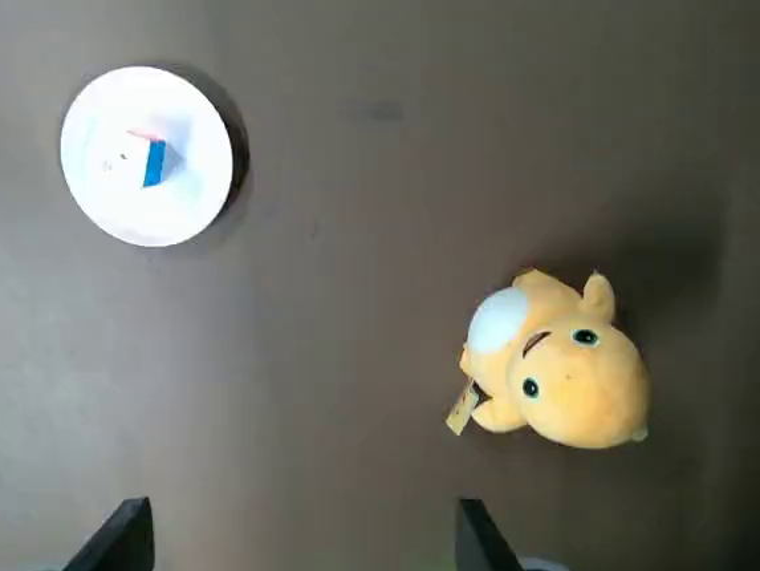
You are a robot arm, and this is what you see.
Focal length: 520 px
> how much left or right till im lined up with the yellow plush located at column 557, row 372
(Unit: cm) Just the number. Count right as positive.
18.6
> How far away along the pointing direction is the yellow plush located at column 557, row 372 from the gripper fingertips in cm? Just the number.
25.9
